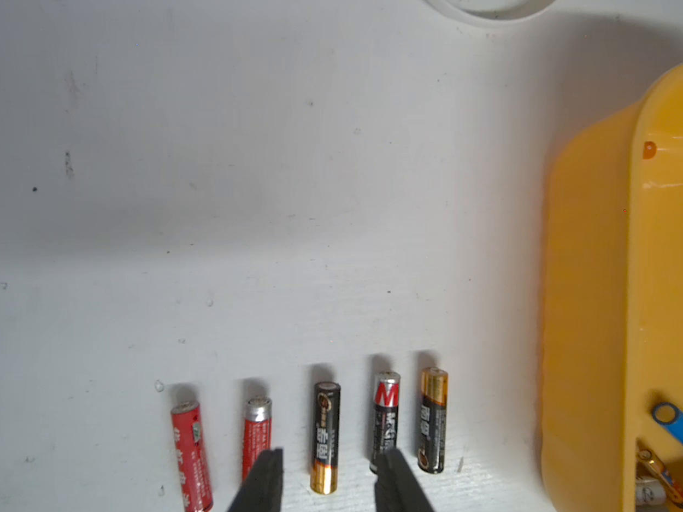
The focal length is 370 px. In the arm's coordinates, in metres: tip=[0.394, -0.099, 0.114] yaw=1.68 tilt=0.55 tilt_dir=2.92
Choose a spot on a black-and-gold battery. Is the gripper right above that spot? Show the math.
Black-and-gold battery: pixel (328, 390)
Spot straight below the gripper: (295, 368)
Error right in the picture ≈ 0.015 m
Error up in the picture ≈ -0.009 m
Picture right, in the arm's axes = (cos(yaw), sin(yaw)) = (cos(1.68), sin(1.68)) = (-0.109, 0.994)
Picture up, in the arm's axes = (-sin(yaw), cos(yaw)) = (-0.994, -0.109)
Move = error right × picture right + error up × picture up = 0.015 × (-0.109, 0.994) + (-0.009) × (-0.994, -0.109) = (0.007, 0.016) m
Goal = tip + move = (0.394, -0.099) + (0.007, 0.016) = (0.401, -0.083) m
Length of the move = √(0.007² + 0.016²) = 0.017 m
Lined up (within 0.02 m)? 0.017 < 0.02, so yes
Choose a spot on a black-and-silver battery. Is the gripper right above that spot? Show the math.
Black-and-silver battery: pixel (387, 379)
Spot straight below the gripper: (295, 368)
Error right in the picture ≈ 0.046 m
Error up in the picture ≈ -0.005 m
Picture right, in the arm's axes = (cos(yaw), sin(yaw)) = (cos(1.68), sin(1.68)) = (-0.109, 0.994)
Picture up, in the arm's axes = (-sin(yaw), cos(yaw)) = (-0.994, -0.109)
Move = error right × picture right + error up × picture up = 0.046 × (-0.109, 0.994) + (-0.005) × (-0.994, -0.109) = (0.000, 0.046) m
Goal = tip + move = (0.394, -0.099) + (0.000, 0.046) = (0.394, -0.053) m
Length of the move = √(0.000² + 0.046²) = 0.046 m
Lined up (within 0.02 m)? 0.046 ≥ 0.02, so no
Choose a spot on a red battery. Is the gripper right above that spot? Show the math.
Red battery: pixel (193, 475)
Spot straight below the gripper: (295, 368)
Error right in the picture ≈ -0.049 m
Error up in the picture ≈ -0.042 m
Picture right, in the arm's axes = (cos(yaw), sin(yaw)) = (cos(1.68), sin(1.68)) = (-0.109, 0.994)
Picture up, in the arm's axes = (-sin(yaw), cos(yaw)) = (-0.994, -0.109)
Move = error right × picture right + error up × picture up = -0.049 × (-0.109, 0.994) + (-0.042) × (-0.994, -0.109) = (0.047, -0.044) m
Goal = tip + move = (0.394, -0.099) + (0.047, -0.044) = (0.441, -0.143) m
Length of the move = √(0.047² + (-0.044)²) = 0.064 m
Lined up (within 0.02 m)? 0.064 ≥ 0.02, so no
